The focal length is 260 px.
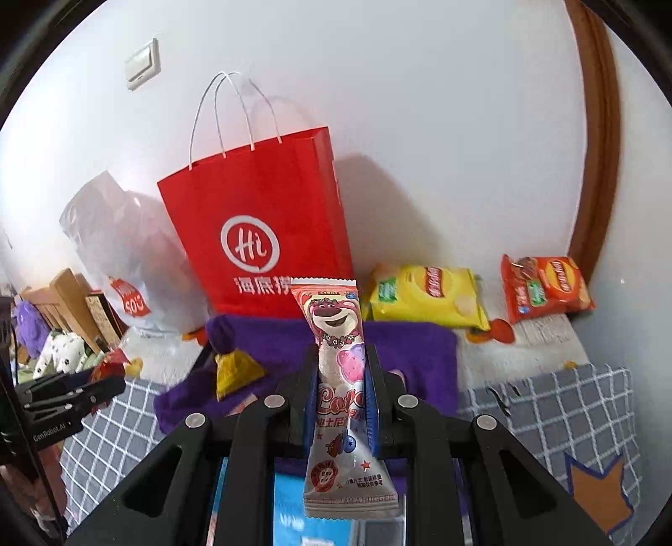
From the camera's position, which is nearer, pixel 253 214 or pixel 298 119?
pixel 253 214

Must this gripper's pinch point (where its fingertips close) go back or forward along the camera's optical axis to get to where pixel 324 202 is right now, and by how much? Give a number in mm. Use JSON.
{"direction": "forward", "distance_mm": 131}

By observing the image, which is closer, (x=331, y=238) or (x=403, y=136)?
(x=331, y=238)

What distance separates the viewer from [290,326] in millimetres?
367

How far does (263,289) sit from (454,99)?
394mm

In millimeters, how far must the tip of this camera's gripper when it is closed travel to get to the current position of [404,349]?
216

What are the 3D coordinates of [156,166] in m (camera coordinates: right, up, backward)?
(-0.350, 0.227, -0.358)

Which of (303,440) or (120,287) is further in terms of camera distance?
(120,287)

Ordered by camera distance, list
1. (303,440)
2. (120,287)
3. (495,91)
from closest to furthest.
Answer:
(303,440), (495,91), (120,287)

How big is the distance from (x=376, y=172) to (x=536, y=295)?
320mm

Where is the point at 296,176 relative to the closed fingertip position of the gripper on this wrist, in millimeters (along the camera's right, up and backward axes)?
(-47, 148, -116)

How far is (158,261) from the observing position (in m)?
0.337

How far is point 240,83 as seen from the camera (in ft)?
0.915

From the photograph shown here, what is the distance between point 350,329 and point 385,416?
44 mm

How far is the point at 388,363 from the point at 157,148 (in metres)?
0.533

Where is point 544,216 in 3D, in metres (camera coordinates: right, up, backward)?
(0.375, 0.128, -0.355)

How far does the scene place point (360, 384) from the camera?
0.097 meters

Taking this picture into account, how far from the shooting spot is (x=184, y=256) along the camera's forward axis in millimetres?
386

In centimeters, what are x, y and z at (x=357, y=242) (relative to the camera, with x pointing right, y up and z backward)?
(2.7, 7.3, -43.0)

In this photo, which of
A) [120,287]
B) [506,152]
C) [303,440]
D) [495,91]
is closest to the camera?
[303,440]

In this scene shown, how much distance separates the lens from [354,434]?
8.7cm

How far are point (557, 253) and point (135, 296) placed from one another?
0.807 m

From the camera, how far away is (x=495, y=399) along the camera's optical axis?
0.247 metres

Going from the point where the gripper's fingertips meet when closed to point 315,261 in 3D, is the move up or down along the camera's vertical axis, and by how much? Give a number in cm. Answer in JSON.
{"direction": "up", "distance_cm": 6.7}

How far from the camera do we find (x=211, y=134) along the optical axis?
329 mm

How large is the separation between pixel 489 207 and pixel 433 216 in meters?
0.102

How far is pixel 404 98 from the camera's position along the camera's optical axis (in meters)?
0.286
